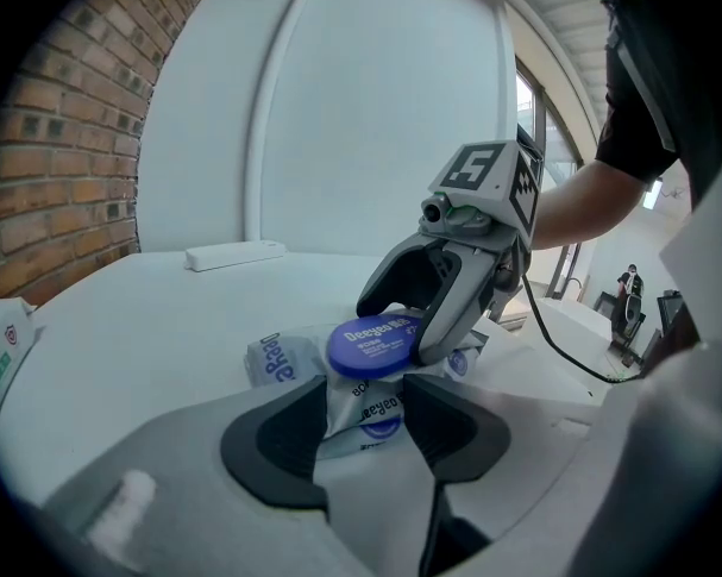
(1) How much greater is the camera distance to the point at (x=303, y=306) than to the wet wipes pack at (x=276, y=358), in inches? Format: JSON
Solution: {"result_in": 5.2}
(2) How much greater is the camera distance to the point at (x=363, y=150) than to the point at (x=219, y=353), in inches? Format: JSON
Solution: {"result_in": 12.4}
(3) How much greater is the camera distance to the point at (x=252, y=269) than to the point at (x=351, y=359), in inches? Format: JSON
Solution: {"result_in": 8.9}
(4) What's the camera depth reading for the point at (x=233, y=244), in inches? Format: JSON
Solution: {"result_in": 14.9}
